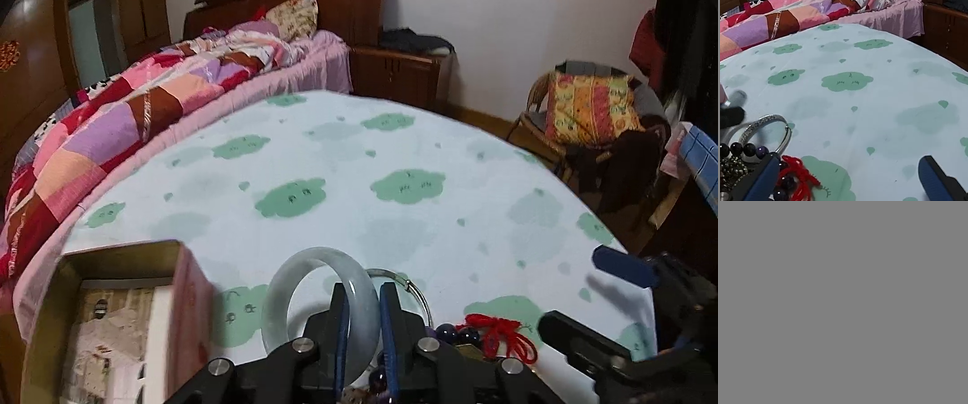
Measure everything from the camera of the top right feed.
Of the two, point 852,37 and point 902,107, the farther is point 852,37.
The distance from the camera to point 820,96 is 24.6 centimeters.
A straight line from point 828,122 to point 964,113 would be 14.8 centimeters long.
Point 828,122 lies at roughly 20.6 centimeters from the camera.
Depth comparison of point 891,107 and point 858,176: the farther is point 891,107.
